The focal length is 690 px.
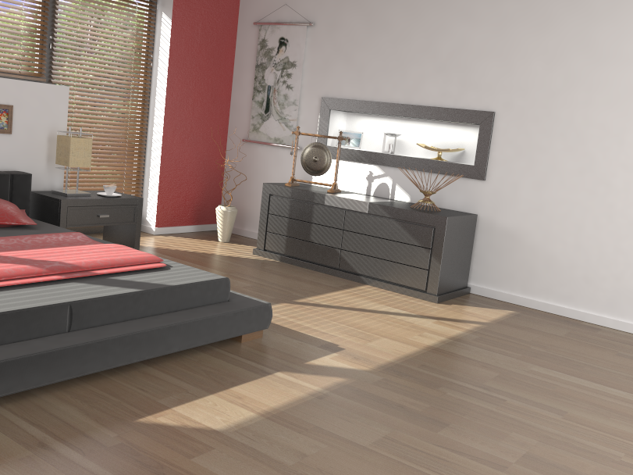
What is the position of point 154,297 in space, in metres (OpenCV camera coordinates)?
(-0.74, 0.27, 3.17)

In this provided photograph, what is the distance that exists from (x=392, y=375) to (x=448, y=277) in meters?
1.77

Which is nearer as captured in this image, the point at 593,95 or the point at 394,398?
the point at 394,398

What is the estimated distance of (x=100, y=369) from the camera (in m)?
2.82

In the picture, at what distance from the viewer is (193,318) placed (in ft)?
10.5

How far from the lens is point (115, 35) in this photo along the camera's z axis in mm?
5791

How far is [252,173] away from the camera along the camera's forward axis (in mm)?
6546

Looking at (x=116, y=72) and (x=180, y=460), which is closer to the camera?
(x=180, y=460)

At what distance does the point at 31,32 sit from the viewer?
5.22 metres

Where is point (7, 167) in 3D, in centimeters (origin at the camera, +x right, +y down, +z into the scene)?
(-218, -49, 492)

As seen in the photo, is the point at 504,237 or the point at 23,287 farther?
the point at 504,237

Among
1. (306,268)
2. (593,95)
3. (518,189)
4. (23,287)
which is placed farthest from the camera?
(306,268)

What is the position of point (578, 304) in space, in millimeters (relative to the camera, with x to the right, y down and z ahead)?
(1825, 464, 4784)

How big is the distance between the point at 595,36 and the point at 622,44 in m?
0.19

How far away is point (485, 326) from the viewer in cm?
435

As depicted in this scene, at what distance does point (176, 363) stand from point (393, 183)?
2.96m

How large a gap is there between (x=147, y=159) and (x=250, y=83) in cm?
120

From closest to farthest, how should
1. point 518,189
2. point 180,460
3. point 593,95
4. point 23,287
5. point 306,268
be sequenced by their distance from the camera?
point 180,460 → point 23,287 → point 593,95 → point 518,189 → point 306,268

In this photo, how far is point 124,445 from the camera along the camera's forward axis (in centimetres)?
234

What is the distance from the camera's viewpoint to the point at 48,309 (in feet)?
9.04

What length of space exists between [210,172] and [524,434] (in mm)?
4496

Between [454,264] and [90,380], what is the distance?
2876 mm

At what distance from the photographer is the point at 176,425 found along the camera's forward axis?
2.53 m
